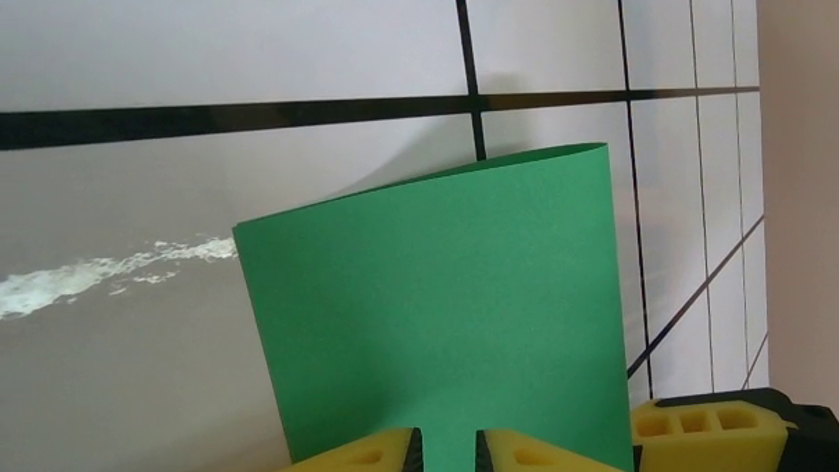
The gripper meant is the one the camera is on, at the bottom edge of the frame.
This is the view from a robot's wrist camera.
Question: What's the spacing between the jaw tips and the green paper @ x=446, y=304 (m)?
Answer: around 0.027 meters

